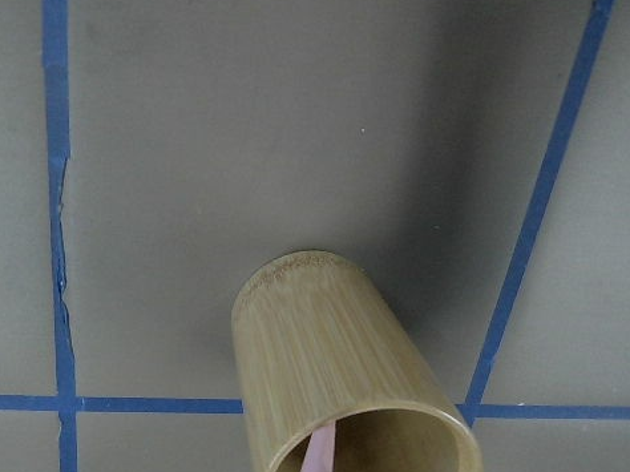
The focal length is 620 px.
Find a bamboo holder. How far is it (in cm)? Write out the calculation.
Location: (324, 355)
Edge pixels: (254, 466), (419, 356)
Span in the image = √((419 - 254)² + (466 - 356)²) = 198 px
True span ≈ 7.6 cm
Distance from the camera = focal length · true span / span in the image = 620 · 7.6 / 198 = 23.8 cm
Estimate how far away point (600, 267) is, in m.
0.336
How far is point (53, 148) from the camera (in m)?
0.277
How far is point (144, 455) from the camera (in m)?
0.364
